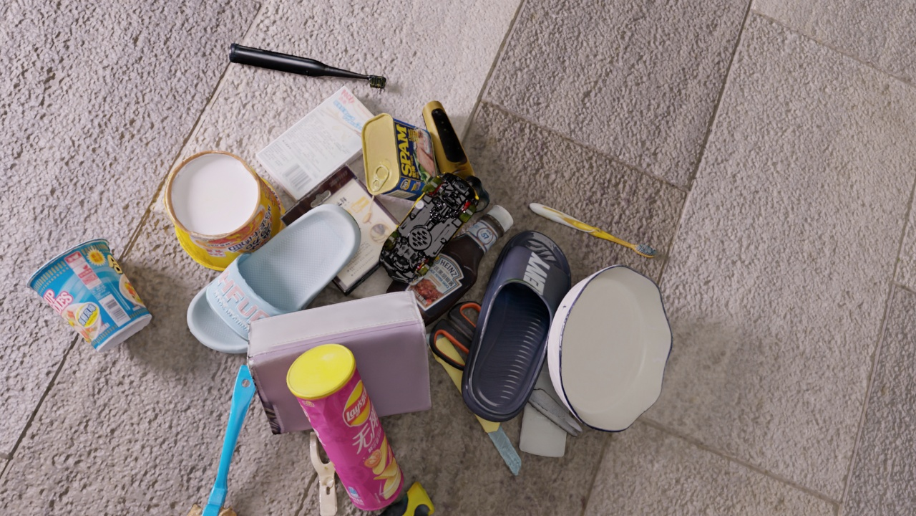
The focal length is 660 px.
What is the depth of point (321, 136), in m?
0.87
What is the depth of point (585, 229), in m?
0.91
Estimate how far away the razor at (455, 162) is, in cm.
88.9
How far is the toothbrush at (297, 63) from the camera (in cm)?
90.4
